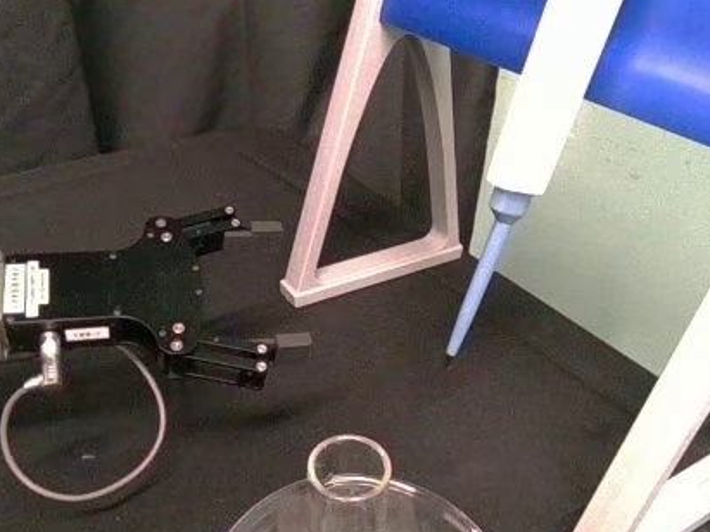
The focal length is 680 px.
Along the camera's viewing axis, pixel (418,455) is 408mm out.
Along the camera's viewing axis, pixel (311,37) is 797mm out.
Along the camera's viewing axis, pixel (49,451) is 382mm out.
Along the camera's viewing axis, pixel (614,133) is 796mm out.
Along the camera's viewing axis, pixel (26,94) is 662mm out.
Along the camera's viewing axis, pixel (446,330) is 514mm out.
